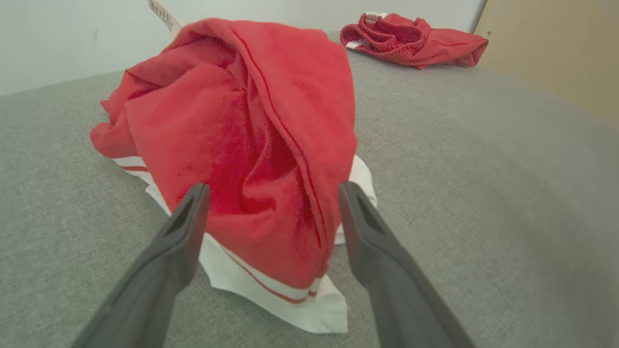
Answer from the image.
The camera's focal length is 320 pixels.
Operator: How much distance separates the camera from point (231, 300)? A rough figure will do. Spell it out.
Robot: Fifteen centimetres
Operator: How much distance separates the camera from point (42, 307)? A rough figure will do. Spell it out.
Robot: Twelve centimetres
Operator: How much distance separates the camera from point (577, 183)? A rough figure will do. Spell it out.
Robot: Thirty centimetres
